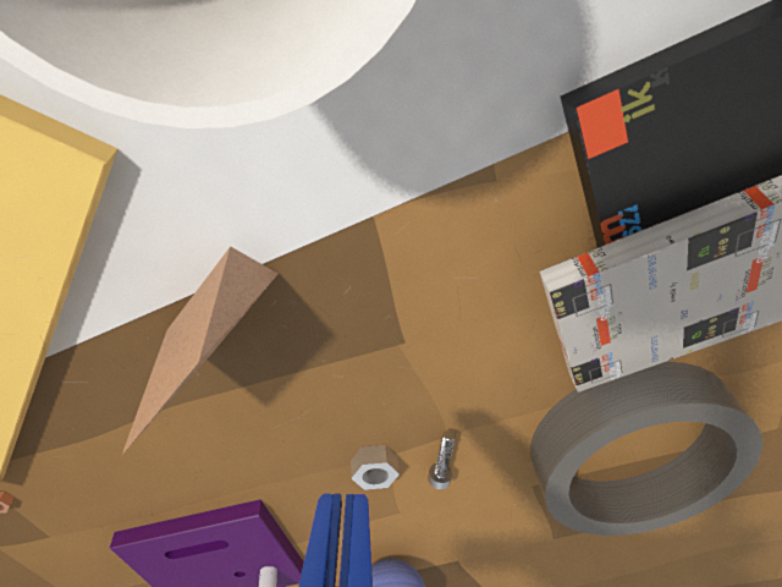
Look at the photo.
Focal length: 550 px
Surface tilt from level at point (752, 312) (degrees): 13 deg
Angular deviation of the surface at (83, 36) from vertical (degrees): 7 deg
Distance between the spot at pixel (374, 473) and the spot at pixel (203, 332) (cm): 14 cm
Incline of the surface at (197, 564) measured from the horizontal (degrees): 0 deg
